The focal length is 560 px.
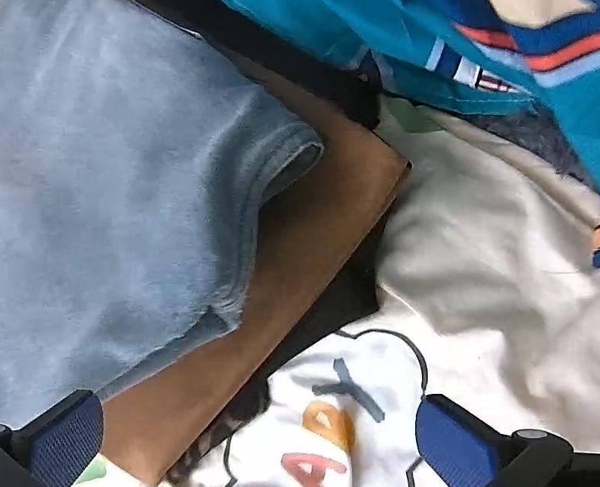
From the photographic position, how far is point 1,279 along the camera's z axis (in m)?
0.279

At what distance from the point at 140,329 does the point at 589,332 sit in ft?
0.787

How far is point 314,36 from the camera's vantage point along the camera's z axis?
1.054ft

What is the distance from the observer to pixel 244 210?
26.0cm

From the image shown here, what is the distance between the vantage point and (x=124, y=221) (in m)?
0.265

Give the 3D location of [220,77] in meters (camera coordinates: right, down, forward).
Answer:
(-0.040, -0.086, 0.277)

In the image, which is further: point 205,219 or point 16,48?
point 16,48

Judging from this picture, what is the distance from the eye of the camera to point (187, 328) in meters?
0.237

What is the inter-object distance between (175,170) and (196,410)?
0.142 m

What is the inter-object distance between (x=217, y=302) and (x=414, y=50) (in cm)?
17.5

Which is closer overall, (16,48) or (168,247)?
(168,247)

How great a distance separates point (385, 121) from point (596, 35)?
20.1 cm

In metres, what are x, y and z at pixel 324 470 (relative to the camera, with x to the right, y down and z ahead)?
(0.016, 0.136, 0.318)

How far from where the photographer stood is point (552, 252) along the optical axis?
31.1 centimetres

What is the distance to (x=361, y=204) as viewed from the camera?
28.9 cm

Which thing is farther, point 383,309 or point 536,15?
point 383,309

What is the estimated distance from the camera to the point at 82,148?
292mm

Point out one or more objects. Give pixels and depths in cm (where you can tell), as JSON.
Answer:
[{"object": "folded brown garment", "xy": [260, 300]}, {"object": "cream printed bedsheet", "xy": [541, 300], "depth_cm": 30.3}, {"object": "folded blue garment", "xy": [71, 209], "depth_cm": 28.0}]
